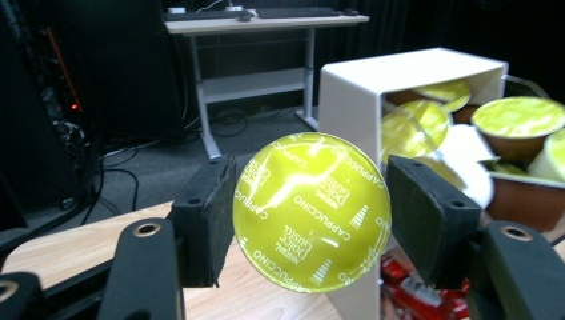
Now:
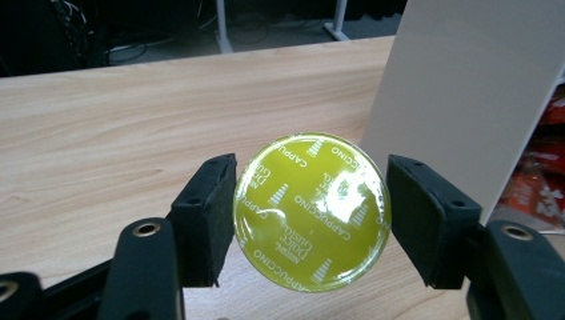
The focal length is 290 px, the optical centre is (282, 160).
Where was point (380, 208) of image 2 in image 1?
moved
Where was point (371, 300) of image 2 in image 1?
out of view
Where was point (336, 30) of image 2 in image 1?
[306, 116]
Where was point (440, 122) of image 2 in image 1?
hidden
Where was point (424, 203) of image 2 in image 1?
on the gripper
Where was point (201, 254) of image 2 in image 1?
on the gripper
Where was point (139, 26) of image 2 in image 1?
[130, 132]
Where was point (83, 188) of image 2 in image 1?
out of view
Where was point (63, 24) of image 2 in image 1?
[64, 143]
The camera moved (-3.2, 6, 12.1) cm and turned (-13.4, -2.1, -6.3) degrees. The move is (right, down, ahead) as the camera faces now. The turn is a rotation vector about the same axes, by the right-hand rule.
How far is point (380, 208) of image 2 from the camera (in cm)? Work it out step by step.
Same point in image 1: it moved, so can't triangulate
Depth ≈ 8.5 cm
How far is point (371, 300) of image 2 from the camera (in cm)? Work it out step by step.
Same point in image 1: out of view, so can't triangulate
Depth ≈ 17.8 cm
